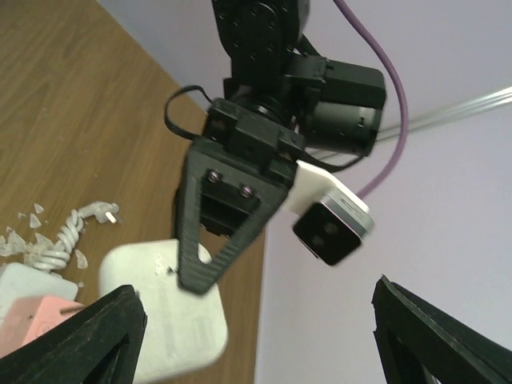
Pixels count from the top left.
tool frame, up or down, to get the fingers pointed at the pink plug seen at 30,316 down
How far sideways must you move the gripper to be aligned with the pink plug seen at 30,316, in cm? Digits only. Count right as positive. -20.4
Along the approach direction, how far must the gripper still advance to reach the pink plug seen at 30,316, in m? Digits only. 0.129
